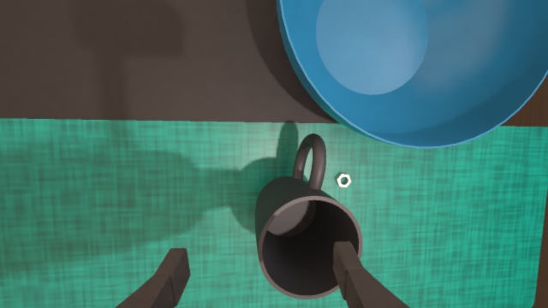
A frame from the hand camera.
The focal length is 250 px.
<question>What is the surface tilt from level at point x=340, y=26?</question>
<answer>0°</answer>
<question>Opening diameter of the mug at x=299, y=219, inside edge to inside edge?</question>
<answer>6.5 centimetres</answer>
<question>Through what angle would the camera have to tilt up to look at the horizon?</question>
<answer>81°</answer>
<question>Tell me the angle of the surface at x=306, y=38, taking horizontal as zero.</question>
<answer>41°</answer>
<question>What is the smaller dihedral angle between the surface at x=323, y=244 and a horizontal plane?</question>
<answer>88°</answer>
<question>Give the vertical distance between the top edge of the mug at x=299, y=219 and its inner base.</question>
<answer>8.7 centimetres</answer>
